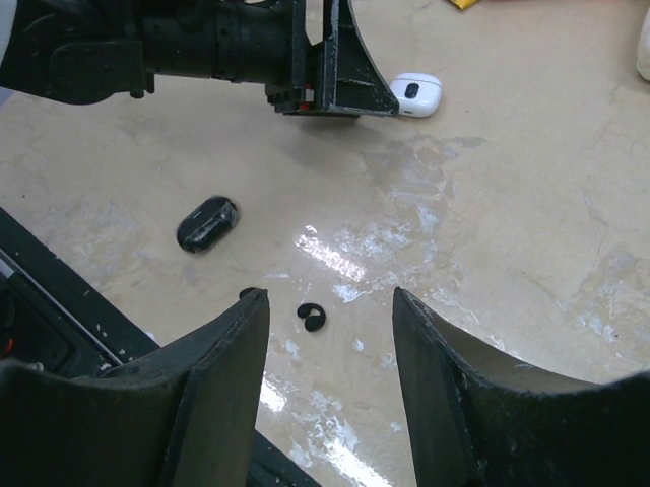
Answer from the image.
How much more remote from the camera is the surface at (x=525, y=58) than the surface at (x=606, y=350)? Report lengths in cm.
roughly 9.8 cm
